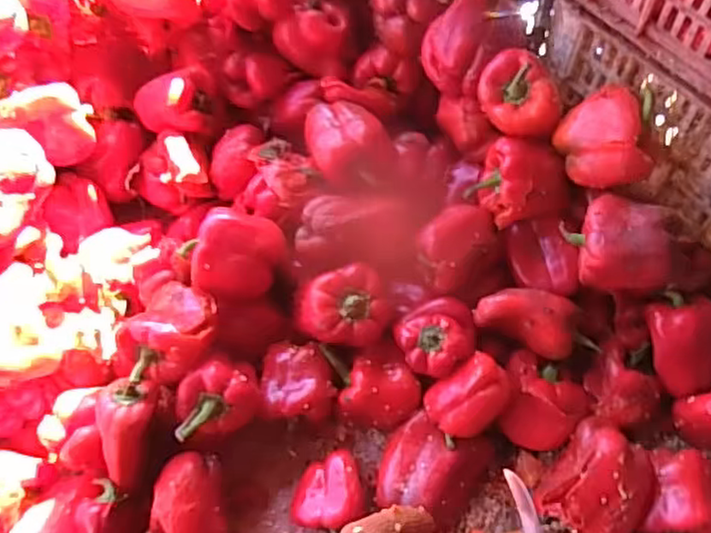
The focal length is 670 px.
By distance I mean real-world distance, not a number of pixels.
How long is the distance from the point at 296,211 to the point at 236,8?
10.06 inches

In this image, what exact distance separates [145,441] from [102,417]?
0.054m

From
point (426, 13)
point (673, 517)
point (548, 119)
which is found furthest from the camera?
point (426, 13)

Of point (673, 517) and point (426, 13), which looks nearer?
point (673, 517)

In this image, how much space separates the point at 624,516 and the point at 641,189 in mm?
382

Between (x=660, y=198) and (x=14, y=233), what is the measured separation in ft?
2.406

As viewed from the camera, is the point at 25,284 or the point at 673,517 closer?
the point at 673,517

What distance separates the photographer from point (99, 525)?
672mm

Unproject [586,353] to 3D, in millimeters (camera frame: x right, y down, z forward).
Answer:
(270, 102, 755)

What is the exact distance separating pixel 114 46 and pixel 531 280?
59.2 centimetres

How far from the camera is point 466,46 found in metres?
0.771

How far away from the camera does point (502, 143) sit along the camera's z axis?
74.1 cm

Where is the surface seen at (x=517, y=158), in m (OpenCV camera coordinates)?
(0.180, -0.119, 0.731)

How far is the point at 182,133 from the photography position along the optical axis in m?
0.830

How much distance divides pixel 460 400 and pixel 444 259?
0.157 m

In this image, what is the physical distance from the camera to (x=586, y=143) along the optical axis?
0.697 metres

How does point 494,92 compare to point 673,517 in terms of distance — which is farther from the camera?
point 494,92

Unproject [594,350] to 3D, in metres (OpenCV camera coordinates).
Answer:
(0.274, 0.096, 0.741)

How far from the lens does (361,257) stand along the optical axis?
0.766 metres

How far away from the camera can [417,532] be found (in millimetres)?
361

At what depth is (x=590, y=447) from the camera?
661 millimetres

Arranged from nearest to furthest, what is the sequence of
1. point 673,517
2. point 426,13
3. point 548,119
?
point 673,517 < point 548,119 < point 426,13

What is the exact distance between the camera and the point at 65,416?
2.362 ft
